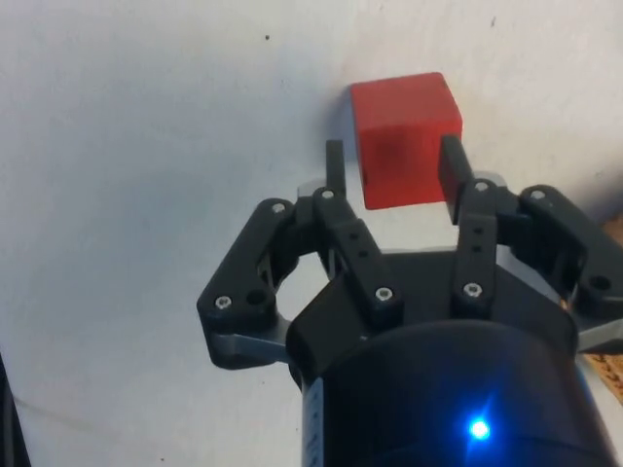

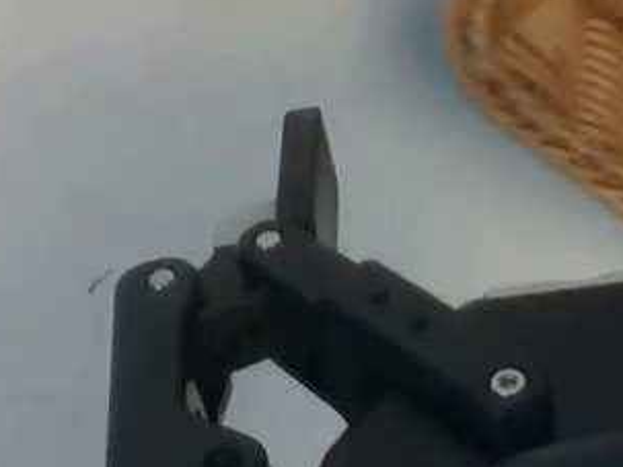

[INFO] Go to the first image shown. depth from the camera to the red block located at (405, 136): 28 cm.
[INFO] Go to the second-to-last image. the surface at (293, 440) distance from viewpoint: 54 cm.
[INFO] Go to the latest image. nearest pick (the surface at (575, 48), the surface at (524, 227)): The surface at (575, 48).
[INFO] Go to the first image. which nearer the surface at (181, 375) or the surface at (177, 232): The surface at (177, 232).
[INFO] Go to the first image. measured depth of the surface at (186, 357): 46 cm.
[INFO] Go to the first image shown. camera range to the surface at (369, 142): 28 cm.
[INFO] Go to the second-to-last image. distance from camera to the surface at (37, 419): 51 cm.
